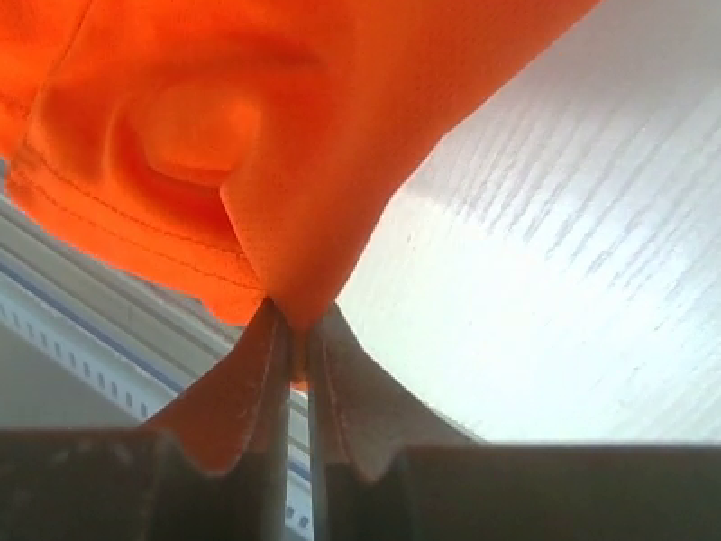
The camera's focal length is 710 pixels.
From this vantage point, how far off is pixel (617,329)? Give it in inches. Leave out the unit.

7.8

I want to know how far pixel (85,94) is from the camera. Give it in inches. Leave out the unit.

6.2

Does the gap between the lens and pixel (718,150) exceed 2.8 inches? Reply YES or NO.

YES

Find which of pixel (294,415) and pixel (282,390) lies farther from the camera.

pixel (294,415)

